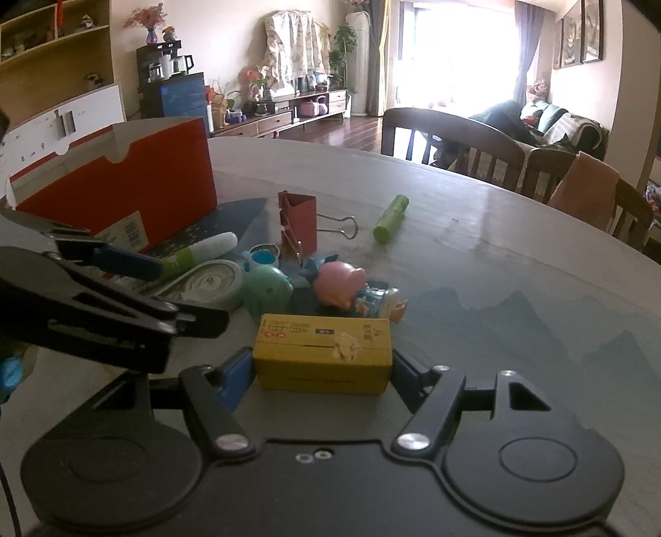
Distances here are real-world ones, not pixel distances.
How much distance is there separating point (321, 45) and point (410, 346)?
4396 mm

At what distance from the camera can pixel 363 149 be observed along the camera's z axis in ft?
9.722

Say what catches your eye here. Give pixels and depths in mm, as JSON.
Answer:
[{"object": "yellow box", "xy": [322, 351], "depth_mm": 132}]

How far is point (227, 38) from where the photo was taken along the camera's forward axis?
2220 mm

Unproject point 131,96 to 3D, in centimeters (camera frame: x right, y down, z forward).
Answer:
(-153.7, -147.7, 175.6)

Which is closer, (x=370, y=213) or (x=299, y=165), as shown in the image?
(x=370, y=213)

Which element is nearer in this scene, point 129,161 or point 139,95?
point 129,161

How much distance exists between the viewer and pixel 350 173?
16.49 inches

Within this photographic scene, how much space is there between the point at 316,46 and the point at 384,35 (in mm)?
1260

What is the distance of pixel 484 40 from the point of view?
9.469ft

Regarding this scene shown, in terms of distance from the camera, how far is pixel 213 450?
0.176 ft

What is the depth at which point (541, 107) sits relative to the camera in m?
2.310

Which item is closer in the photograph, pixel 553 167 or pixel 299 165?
pixel 299 165

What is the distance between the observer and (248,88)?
2.761 meters

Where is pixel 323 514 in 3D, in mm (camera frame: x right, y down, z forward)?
(0, 39, 41)

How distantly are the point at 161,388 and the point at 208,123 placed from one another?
2673 mm

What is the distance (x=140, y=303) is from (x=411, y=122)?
3.059ft

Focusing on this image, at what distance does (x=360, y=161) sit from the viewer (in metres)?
0.455
